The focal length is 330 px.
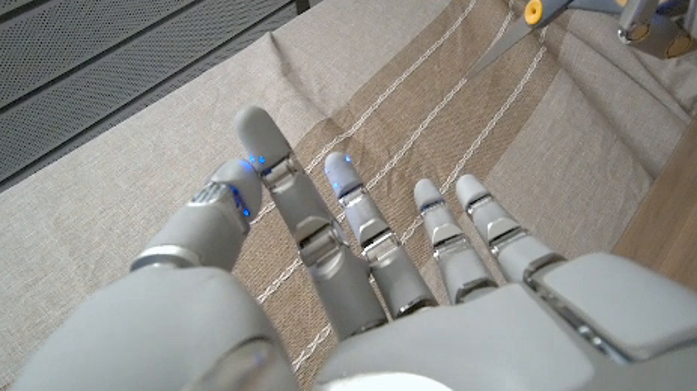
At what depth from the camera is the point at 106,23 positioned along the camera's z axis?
1.24 m

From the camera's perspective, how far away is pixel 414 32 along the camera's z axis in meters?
0.82

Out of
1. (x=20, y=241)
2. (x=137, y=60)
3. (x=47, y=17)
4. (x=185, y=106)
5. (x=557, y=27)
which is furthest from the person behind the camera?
(x=137, y=60)

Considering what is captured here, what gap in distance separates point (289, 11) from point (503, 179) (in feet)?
4.81

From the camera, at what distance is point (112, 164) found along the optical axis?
0.65m

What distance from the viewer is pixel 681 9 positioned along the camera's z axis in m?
0.19

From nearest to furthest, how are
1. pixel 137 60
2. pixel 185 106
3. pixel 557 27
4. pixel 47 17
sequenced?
pixel 185 106, pixel 557 27, pixel 47 17, pixel 137 60

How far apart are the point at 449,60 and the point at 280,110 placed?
0.40 meters

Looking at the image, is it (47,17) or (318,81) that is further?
(47,17)

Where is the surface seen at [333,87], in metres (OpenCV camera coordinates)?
(-0.028, -0.209, 0.741)

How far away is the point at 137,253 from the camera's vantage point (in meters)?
0.57

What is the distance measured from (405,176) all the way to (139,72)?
1.24 metres

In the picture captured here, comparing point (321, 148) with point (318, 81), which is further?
point (318, 81)

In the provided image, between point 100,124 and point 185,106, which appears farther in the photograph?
point 100,124

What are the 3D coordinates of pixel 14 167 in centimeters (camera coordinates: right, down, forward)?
(-114.2, -8.1, 127.6)

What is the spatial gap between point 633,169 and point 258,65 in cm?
80.2

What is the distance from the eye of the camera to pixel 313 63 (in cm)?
77.6

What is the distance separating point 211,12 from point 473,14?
42.88 inches

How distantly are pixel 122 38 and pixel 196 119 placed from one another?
847 millimetres

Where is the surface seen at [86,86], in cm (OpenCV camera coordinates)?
(-90.7, -34.4, 129.1)

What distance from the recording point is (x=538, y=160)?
0.65m

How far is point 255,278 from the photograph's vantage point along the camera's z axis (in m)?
0.55

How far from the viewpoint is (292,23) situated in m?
0.84
